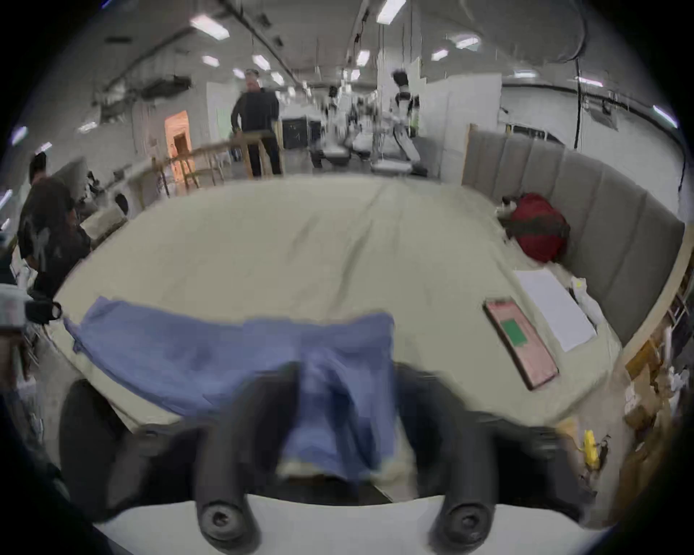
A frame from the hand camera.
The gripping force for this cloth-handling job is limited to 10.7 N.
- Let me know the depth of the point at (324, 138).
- Approx. 3.222 m
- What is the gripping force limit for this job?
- The gripping force limit is 10.7 N.
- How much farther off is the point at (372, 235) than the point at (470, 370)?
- Approx. 0.249 m
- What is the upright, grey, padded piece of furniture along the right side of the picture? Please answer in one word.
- Headboard
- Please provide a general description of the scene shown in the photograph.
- A robot's two dark arms are handling a blue cloth on a bed-like surface covered with a pale sheet. A grey padded headboard stands on the right, with a red item, a white sheet-like item and a flat pink device nearby. People and other robotic equipment are visible in the background of a large, brightly lit indoor workspace.
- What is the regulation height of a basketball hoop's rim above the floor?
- 10 feet (about 3.05 metres)
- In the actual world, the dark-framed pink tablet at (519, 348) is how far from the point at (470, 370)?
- Approx. 0.096 m
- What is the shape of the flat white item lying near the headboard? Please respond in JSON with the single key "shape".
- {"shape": "rectangular"}
